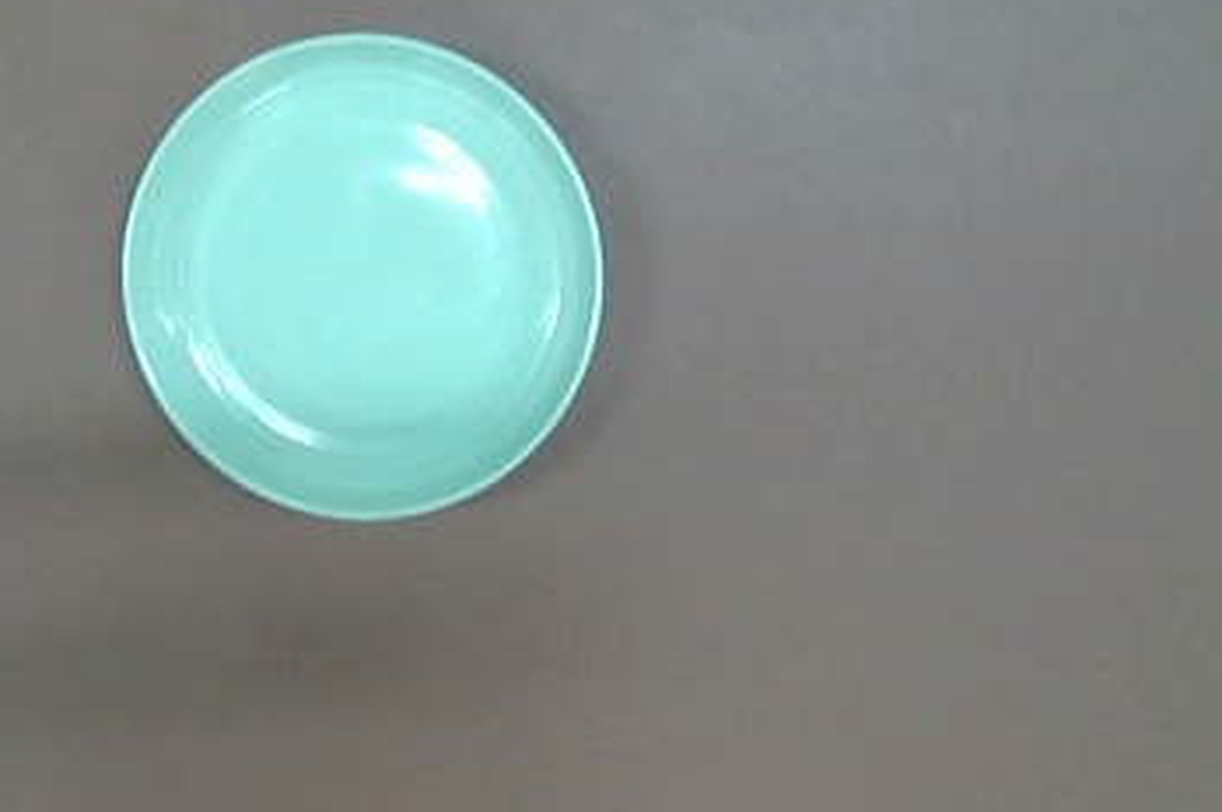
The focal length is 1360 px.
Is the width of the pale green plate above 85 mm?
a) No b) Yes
b
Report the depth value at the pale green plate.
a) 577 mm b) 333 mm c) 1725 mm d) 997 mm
a
